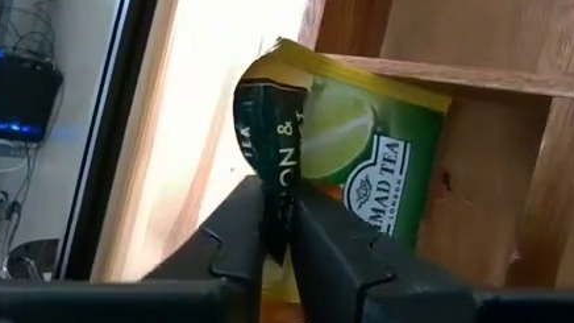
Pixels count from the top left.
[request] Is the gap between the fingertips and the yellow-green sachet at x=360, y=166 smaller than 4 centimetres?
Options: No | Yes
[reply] Yes
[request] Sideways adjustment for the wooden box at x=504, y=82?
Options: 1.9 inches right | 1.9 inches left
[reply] 1.9 inches right
